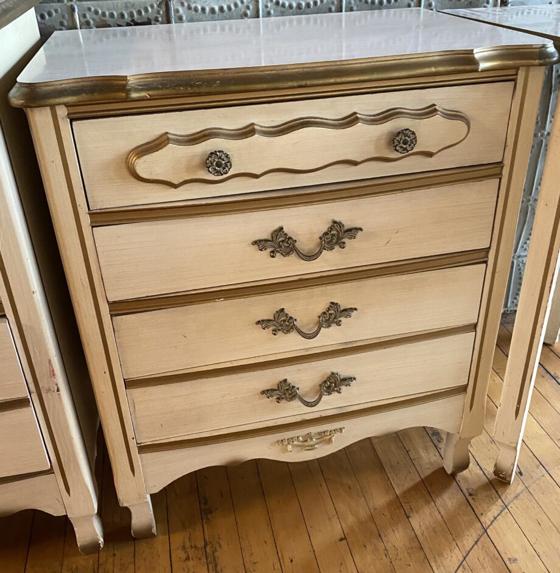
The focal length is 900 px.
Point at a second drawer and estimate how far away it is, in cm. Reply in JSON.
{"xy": [313, 237], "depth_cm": 141.1}
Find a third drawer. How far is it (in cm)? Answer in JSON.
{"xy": [308, 312], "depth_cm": 148.1}
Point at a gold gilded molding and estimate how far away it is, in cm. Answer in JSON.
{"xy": [278, 76], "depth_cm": 127.1}
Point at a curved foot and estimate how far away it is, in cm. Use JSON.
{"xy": [88, 533], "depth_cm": 163.1}
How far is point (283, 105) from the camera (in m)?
1.301
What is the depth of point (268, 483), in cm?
179.8
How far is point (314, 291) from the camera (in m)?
1.460
